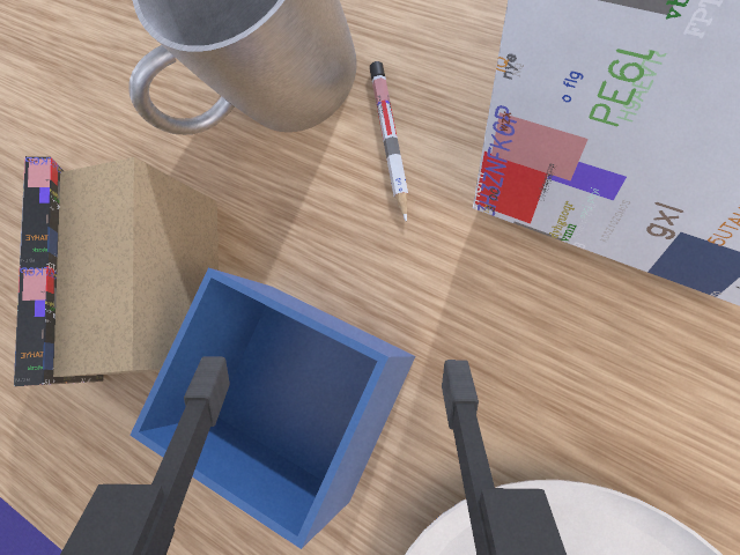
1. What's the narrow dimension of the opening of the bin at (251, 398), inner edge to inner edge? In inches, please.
Approximately 3 inches.
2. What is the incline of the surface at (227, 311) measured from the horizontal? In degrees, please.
Approximately 90 degrees.
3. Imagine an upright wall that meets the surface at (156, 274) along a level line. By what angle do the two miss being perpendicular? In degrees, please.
Approximately 90 degrees.
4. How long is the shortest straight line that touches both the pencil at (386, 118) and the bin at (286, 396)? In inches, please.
Approximately 3 inches.
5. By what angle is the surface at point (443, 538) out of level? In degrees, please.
Approximately 31 degrees.
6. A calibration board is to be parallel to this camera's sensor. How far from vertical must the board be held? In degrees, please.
Approximately 73 degrees.
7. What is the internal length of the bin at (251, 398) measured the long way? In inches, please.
Approximately 4 inches.
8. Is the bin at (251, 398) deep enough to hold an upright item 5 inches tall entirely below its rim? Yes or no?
No.
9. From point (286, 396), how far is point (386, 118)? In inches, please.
Approximately 7 inches.
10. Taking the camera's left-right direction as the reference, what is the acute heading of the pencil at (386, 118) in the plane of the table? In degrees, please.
Approximately 80 degrees.
